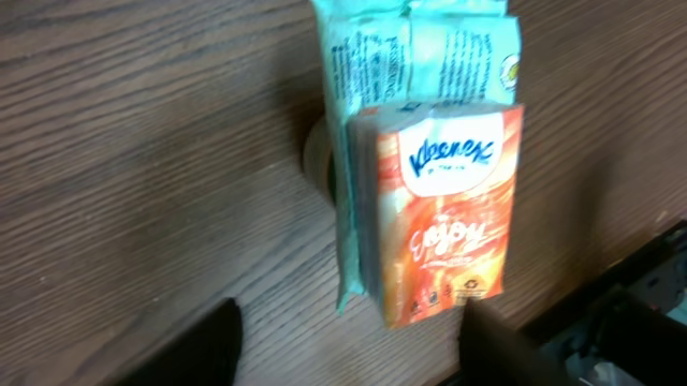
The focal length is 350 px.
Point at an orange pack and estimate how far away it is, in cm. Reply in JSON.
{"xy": [435, 151], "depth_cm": 10.3}
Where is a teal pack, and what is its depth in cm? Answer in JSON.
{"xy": [415, 49], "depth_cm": 11.6}
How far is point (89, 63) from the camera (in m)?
0.178
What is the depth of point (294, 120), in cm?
21.9
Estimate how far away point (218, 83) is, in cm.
19.9
